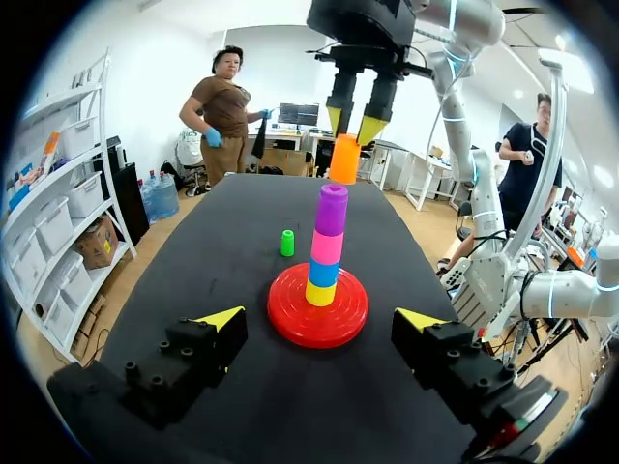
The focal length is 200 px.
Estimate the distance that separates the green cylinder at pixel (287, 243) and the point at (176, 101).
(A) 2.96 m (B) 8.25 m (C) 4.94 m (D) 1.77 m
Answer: (A) 2.96 m
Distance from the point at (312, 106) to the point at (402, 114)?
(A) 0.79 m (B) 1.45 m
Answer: (B) 1.45 m
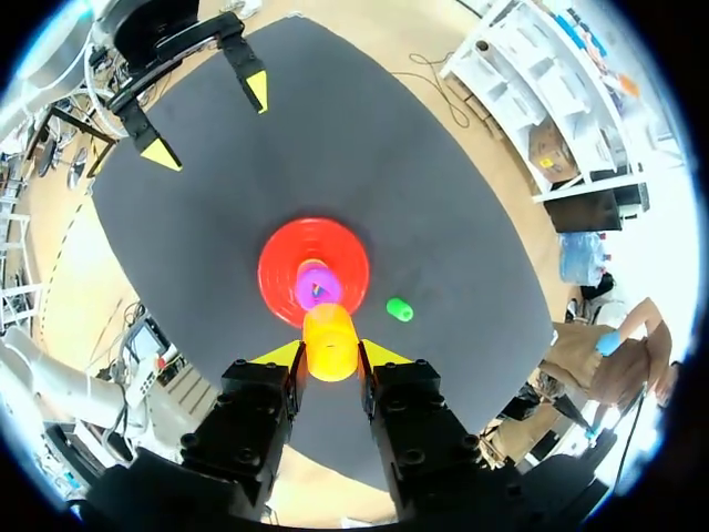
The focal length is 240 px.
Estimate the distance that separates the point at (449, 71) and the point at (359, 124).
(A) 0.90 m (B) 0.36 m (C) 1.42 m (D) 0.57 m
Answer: (C) 1.42 m
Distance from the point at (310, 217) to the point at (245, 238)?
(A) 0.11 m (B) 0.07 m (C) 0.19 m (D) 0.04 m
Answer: (A) 0.11 m
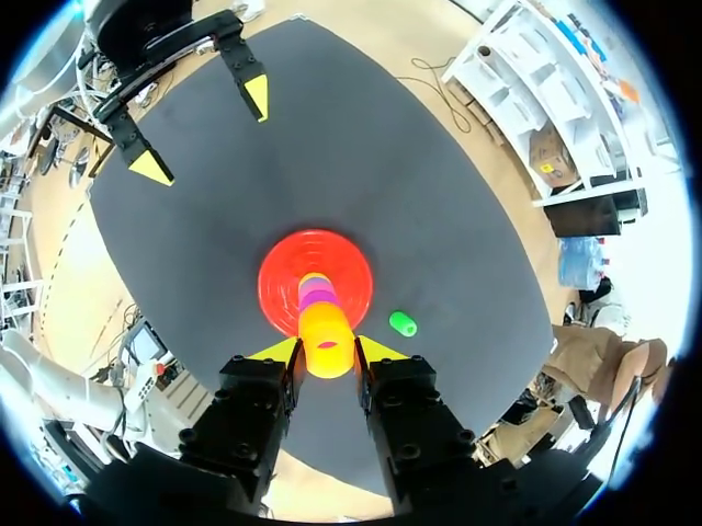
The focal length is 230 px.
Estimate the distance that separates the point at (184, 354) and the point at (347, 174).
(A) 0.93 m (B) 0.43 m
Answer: (B) 0.43 m
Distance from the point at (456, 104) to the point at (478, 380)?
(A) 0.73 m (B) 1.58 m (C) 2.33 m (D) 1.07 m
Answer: (B) 1.58 m
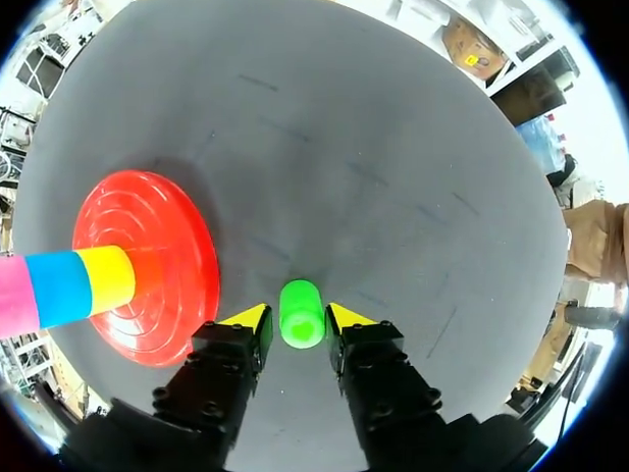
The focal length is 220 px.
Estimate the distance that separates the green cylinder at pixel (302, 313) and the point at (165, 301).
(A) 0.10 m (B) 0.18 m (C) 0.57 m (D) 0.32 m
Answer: (A) 0.10 m
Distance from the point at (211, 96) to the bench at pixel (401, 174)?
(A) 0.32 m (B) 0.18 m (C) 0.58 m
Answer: (B) 0.18 m
